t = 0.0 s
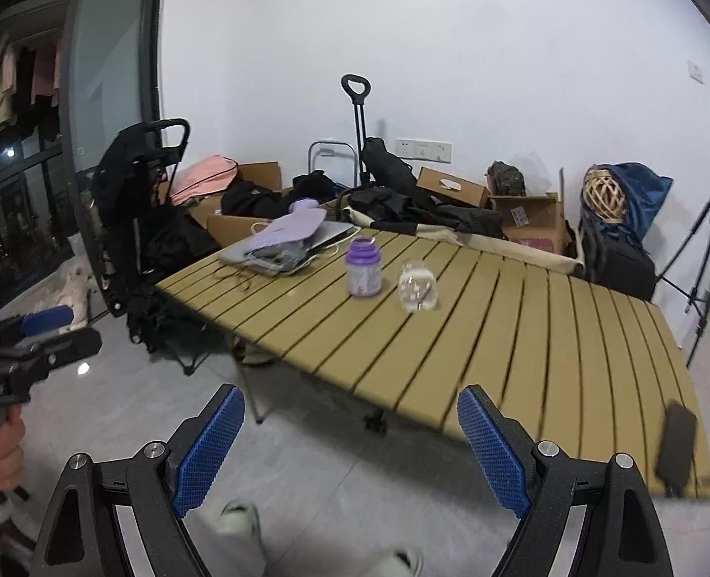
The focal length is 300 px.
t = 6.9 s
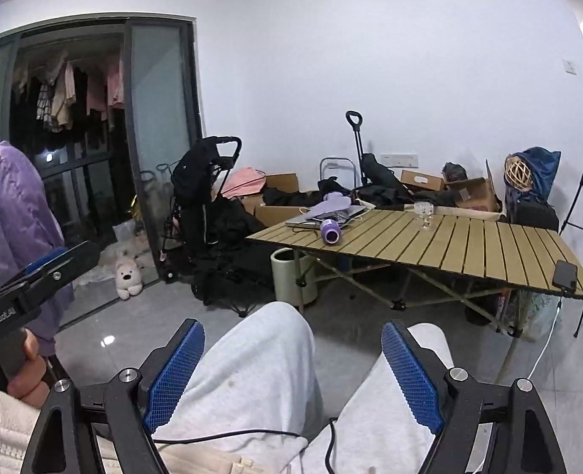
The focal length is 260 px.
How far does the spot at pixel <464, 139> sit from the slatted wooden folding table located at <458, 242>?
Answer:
~937 millimeters
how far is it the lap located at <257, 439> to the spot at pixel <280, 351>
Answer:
~158 millimeters
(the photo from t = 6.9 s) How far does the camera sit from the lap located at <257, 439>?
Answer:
~223 millimeters
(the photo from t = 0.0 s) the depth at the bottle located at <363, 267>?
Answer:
~512 millimeters
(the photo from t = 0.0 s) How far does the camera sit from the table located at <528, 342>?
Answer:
~417 millimeters
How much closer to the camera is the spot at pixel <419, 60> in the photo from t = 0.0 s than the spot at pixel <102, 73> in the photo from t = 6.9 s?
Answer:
1011 millimeters
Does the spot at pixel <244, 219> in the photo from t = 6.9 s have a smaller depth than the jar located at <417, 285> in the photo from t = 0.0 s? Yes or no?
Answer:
no
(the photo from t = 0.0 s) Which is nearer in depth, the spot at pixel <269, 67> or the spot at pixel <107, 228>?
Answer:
the spot at pixel <107, 228>
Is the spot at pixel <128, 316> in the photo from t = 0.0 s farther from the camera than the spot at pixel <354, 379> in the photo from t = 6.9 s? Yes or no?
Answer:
yes
